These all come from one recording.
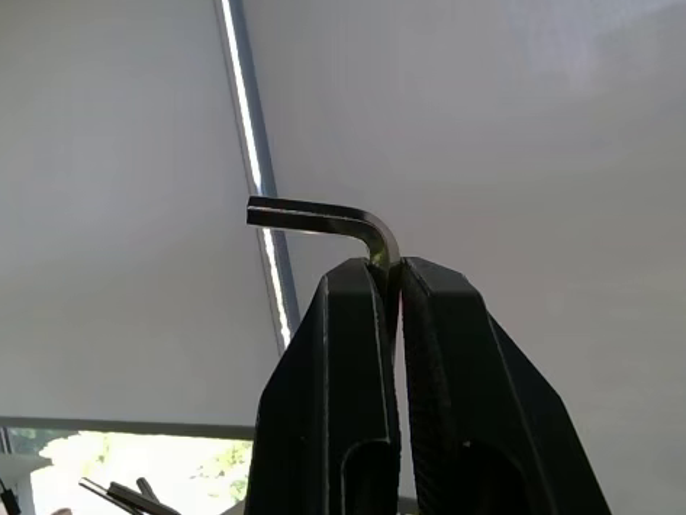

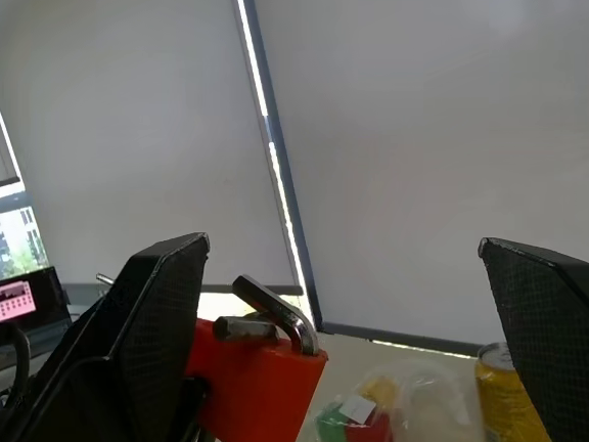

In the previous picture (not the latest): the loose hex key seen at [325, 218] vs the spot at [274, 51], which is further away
the spot at [274, 51]
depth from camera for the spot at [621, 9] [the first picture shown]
539 millimetres
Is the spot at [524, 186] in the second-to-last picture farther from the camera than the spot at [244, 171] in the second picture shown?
no
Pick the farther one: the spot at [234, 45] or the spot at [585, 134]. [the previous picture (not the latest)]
the spot at [234, 45]
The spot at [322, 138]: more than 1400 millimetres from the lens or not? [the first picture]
no
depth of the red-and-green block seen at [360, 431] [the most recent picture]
408 millimetres
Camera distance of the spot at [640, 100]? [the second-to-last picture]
545 millimetres
